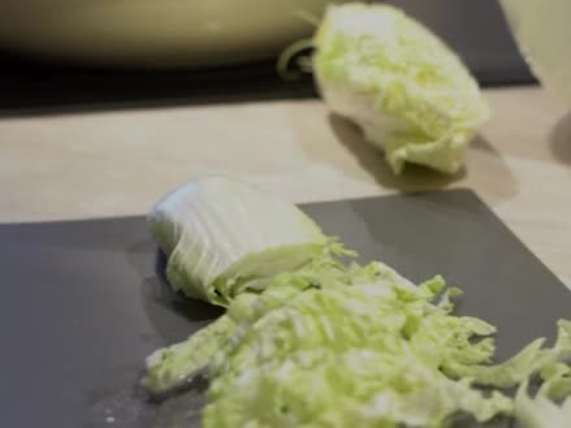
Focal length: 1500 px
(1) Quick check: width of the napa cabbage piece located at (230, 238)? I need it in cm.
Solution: 7.2 cm
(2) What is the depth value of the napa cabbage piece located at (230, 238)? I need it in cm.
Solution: 85.5 cm
